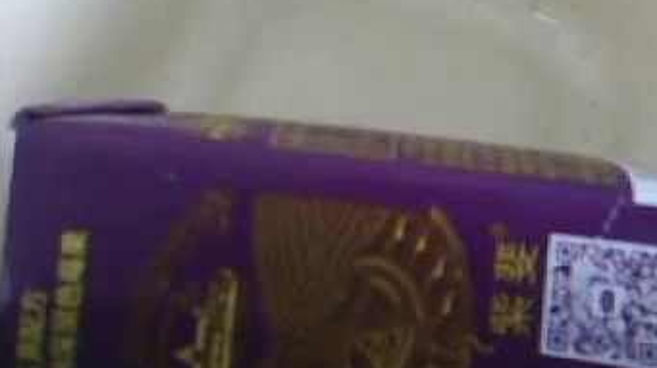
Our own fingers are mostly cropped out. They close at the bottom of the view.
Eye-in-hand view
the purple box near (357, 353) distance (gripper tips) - 2.9 centimeters
